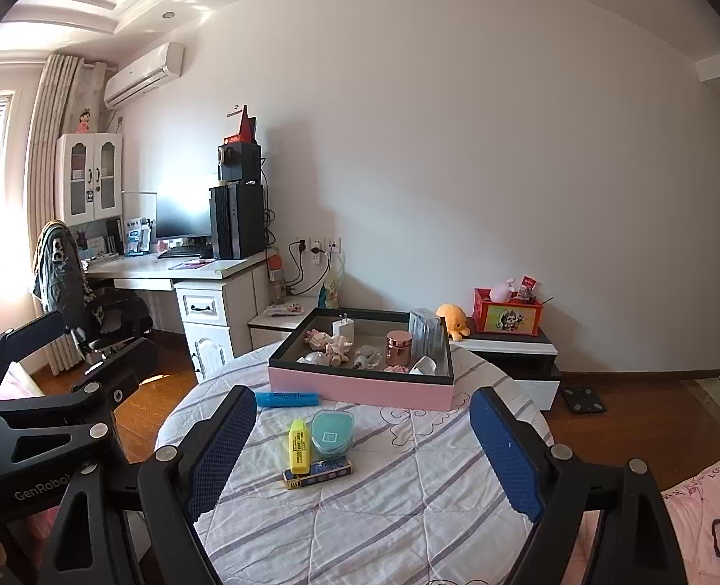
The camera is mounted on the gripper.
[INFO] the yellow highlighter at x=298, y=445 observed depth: 0.33 m
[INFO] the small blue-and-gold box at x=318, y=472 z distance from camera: 0.30 m
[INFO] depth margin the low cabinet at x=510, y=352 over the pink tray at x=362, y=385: 0.79 m
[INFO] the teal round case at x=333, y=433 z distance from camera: 0.34 m
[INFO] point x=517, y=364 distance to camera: 1.27 m
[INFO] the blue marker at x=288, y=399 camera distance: 0.43 m
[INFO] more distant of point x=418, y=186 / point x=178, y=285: point x=418, y=186
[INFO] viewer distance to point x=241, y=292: 1.38 m
